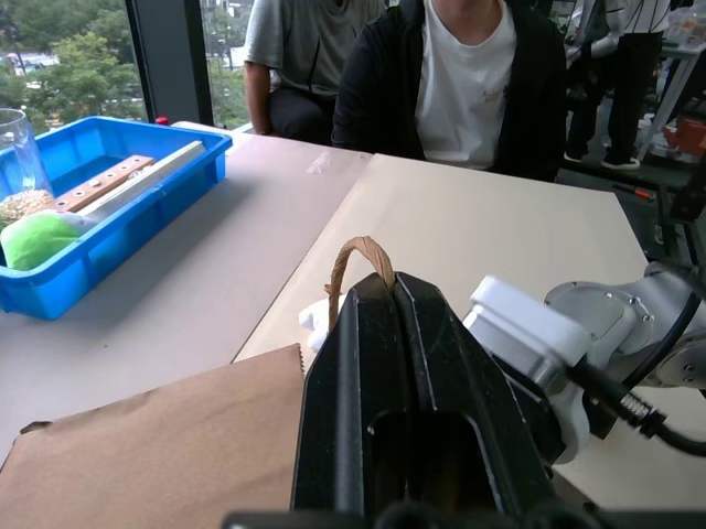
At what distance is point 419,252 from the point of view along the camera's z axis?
19.92 inches

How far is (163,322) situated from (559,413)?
1.083ft

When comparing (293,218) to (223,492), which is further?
(293,218)

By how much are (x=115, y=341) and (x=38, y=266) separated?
10.1 cm

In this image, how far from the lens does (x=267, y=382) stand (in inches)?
13.26

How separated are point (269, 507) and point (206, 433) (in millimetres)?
71

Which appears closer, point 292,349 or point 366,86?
point 292,349

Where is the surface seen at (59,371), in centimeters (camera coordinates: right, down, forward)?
(-22.6, 8.1, 34.1)

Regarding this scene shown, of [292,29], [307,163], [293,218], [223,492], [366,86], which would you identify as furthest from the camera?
[292,29]

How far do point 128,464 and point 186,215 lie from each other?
13.13 inches

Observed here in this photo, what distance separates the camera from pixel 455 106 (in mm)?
885

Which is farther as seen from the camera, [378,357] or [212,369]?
[212,369]

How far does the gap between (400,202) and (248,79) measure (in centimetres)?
109.6

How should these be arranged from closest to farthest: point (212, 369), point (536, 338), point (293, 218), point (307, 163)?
point (536, 338) < point (212, 369) < point (293, 218) < point (307, 163)

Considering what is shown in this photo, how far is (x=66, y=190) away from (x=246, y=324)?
368 mm

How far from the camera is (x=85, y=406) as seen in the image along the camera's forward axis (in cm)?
31.6

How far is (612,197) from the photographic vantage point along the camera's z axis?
668 mm

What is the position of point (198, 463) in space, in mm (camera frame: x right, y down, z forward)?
(-95, 124, 277)

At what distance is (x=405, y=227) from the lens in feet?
1.812

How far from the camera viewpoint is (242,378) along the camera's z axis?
0.342m

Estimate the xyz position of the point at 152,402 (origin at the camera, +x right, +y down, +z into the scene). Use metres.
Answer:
(-0.143, 0.099, 0.320)

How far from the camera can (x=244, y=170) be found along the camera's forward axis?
2.185 feet

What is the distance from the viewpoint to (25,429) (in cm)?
29.8
